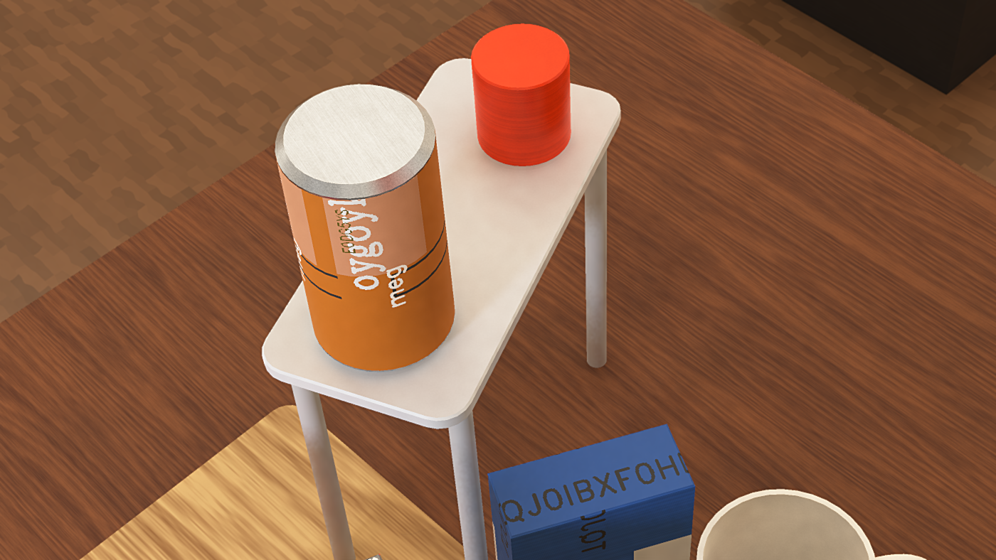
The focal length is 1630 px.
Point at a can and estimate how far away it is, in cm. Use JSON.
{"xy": [368, 224], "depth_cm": 65.9}
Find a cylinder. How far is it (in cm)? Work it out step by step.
Pixel: (522, 94)
Opposite edges: (519, 24), (522, 165)
Size in the image = sqrt((522 - 519)^2 + (165 - 24)^2) = 141 px
Real size ≈ 7.0 cm
Depth = focal length * real size / size in the image = 1630 * 7.0 / 141 = 80.9 cm
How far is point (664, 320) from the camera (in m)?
1.01
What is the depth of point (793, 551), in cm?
87.1
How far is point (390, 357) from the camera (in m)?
0.73
